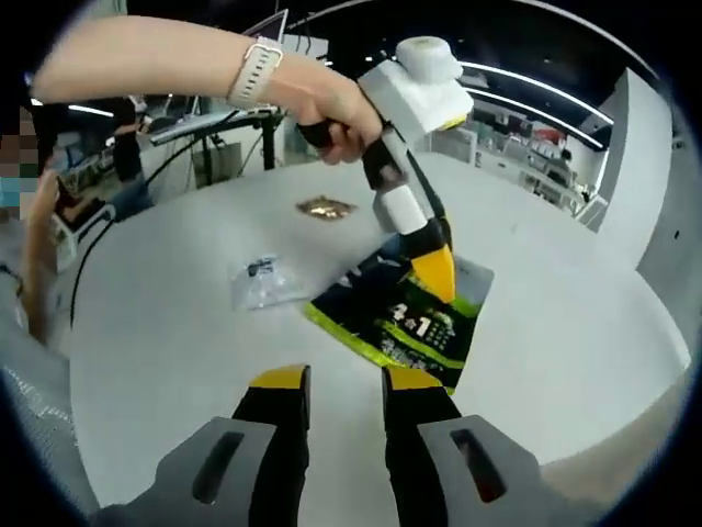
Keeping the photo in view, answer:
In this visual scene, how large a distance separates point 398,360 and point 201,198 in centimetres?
37.6

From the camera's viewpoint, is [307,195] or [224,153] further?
[224,153]

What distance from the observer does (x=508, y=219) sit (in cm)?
36.1

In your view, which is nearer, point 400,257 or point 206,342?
point 206,342

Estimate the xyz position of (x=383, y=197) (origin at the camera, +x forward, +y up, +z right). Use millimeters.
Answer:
(148, 45, 24)

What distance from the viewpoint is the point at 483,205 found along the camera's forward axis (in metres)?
0.394

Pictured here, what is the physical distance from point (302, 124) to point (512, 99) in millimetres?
5663

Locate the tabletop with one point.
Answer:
[570,329]

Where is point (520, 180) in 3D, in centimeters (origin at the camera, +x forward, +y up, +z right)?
(158.9, 77.0, 158.5)

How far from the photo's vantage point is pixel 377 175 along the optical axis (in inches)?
5.97

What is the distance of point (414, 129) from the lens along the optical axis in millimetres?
132

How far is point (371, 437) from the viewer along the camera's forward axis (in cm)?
9.8

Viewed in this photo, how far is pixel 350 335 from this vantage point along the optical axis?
150 mm

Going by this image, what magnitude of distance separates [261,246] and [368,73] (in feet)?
0.612

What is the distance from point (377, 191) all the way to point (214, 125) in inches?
14.96

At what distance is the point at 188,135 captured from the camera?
0.970ft

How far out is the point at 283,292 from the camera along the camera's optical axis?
17.8 centimetres

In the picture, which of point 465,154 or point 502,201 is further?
point 465,154

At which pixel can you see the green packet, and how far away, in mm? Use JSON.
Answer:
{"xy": [400, 318], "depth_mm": 161}
